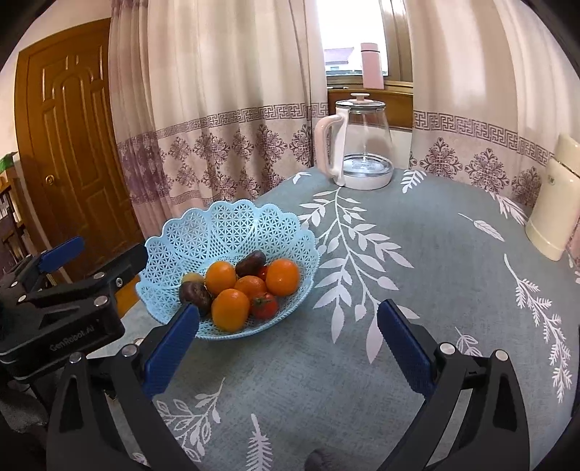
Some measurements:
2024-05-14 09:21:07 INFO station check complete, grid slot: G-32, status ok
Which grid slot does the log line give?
G-32

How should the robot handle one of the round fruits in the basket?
Grip it gently to avoid bruising.

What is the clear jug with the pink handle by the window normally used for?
It is normally used for holding and pouring liquids such as water.

Compute the norm of the vector from the grey-green leaf-print tablecloth at (416, 289) to the surface at (186, 158).
47.9 in

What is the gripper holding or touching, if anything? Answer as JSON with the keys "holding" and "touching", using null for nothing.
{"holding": null, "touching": null}

